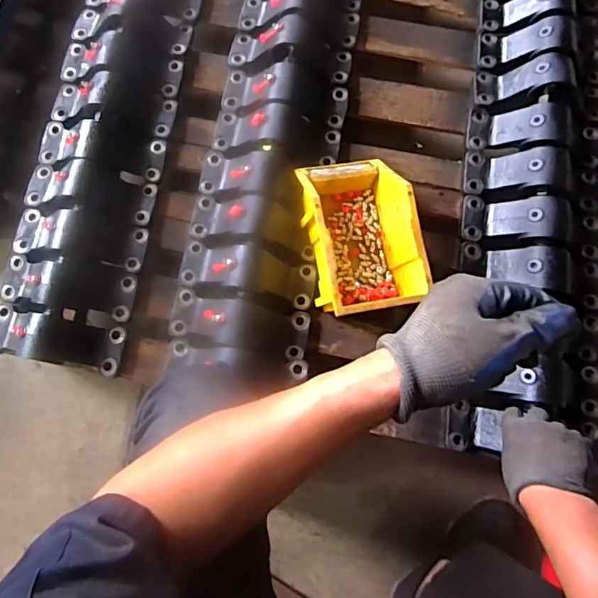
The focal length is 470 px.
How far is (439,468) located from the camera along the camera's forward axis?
89.0cm

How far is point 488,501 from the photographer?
0.892m

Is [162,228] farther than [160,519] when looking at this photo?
Yes

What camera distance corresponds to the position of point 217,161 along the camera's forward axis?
0.796 metres

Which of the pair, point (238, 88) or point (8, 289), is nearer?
point (8, 289)

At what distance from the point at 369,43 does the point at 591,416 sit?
735 millimetres

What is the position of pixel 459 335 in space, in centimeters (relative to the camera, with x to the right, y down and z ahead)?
(10.6, 2.2, 33.5)

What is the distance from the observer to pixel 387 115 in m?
0.854

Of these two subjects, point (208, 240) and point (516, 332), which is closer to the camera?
point (516, 332)

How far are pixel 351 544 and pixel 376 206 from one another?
1.920 ft

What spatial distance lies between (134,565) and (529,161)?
0.787 m

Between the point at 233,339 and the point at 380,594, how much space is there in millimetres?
514

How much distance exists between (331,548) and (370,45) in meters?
0.923

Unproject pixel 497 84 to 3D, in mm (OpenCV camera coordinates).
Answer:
(353, -392, 852)

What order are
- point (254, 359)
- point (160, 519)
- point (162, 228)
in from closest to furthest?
point (160, 519)
point (254, 359)
point (162, 228)

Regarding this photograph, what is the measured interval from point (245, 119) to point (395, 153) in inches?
11.14

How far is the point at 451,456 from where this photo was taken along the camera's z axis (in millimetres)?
895

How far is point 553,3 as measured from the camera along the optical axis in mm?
832

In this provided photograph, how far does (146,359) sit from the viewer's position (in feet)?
2.465

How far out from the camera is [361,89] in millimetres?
847

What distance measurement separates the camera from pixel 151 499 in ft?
1.097

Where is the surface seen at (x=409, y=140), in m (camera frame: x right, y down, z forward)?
(0.227, -0.338, 0.983)

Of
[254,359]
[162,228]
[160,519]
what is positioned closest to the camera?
[160,519]
